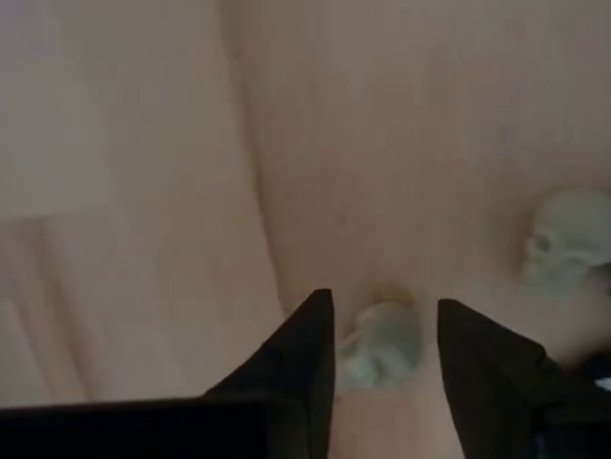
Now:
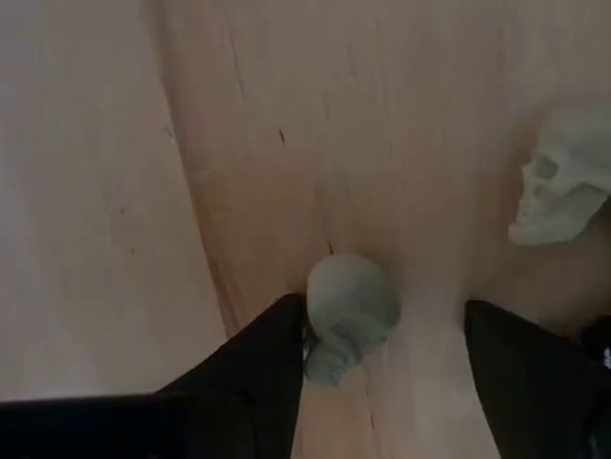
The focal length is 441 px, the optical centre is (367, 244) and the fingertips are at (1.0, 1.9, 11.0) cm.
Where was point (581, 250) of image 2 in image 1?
[576, 300]
